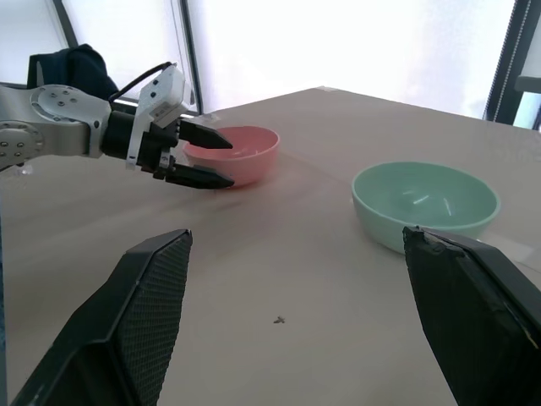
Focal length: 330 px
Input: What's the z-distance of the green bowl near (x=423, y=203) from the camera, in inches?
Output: 14.2 in.
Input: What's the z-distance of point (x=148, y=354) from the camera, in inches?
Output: 2.7 in.
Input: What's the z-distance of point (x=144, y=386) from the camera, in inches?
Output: 2.6 in.
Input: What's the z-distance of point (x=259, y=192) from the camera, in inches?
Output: 16.7 in.
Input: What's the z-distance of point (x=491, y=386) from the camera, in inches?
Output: 2.4 in.
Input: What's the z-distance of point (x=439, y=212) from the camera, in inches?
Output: 13.5 in.
